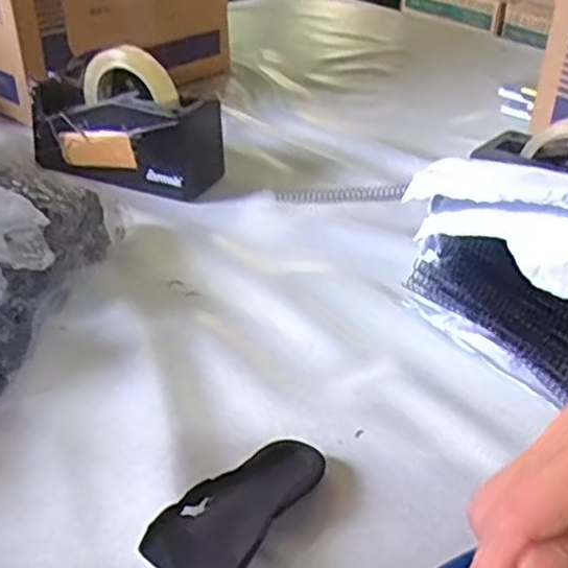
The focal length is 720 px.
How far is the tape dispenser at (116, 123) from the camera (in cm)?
75.8
